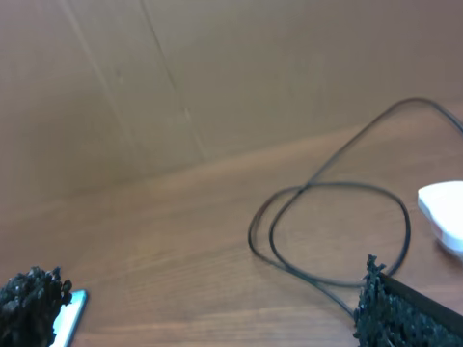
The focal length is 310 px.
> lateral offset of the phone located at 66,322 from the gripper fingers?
left by 201 mm
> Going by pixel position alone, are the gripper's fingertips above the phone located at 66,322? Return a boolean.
true
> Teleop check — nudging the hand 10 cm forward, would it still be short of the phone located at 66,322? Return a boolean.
true
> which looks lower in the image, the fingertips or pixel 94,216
the fingertips
